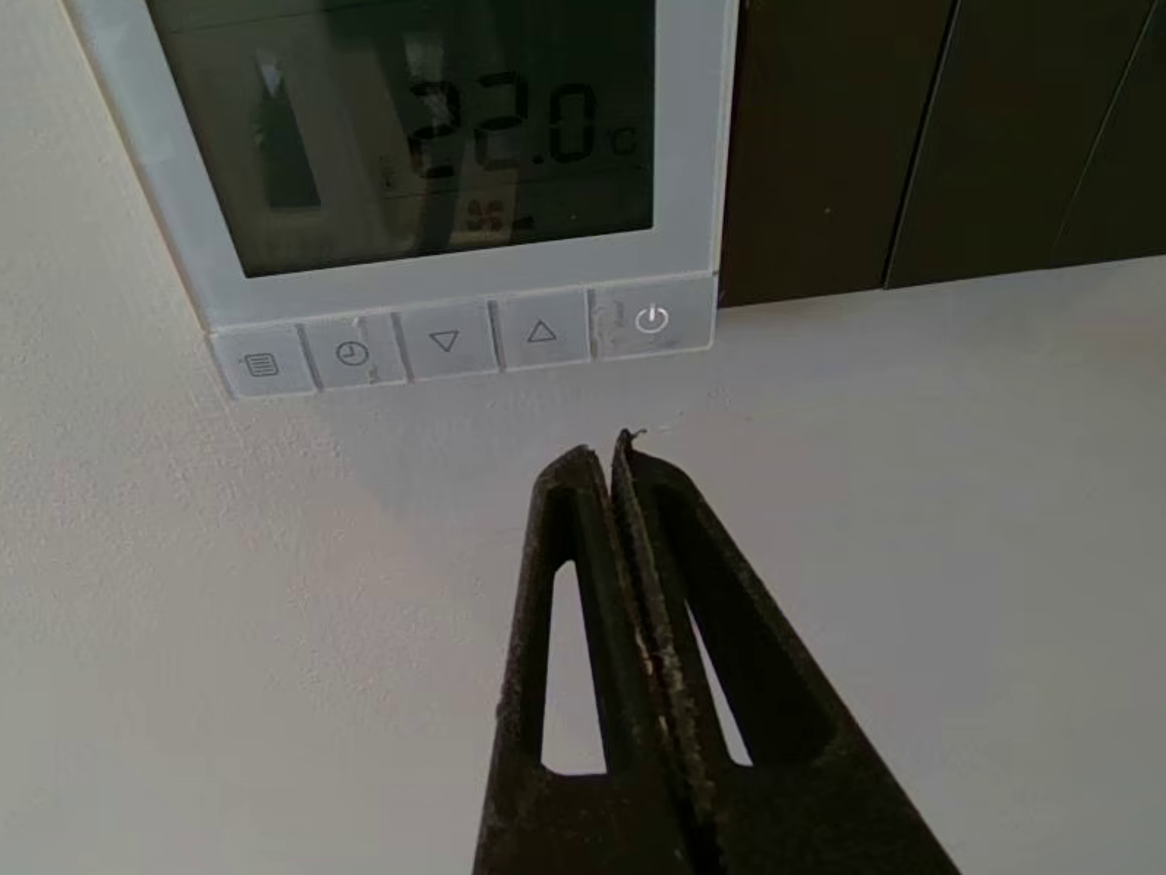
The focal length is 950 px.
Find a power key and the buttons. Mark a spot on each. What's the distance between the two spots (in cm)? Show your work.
Power key: pixel (652, 323), depth ≈ 15.8 cm
Buttons: pixel (448, 342), depth ≈ 16.0 cm
Offset across the image ≈ 3.4 cm
Depth offset = 16.0 - 15.8 = 0.2 cm
Total distance = sqrt(offset across the image^2 + depth offset^2) = sqrt(3.4^2 + 0.2^2) = 3.4 cm
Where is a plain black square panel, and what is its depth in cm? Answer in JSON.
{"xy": [1001, 122], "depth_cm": 14.0}
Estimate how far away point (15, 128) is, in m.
0.149
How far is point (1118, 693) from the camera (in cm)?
28.0
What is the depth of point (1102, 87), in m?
0.137
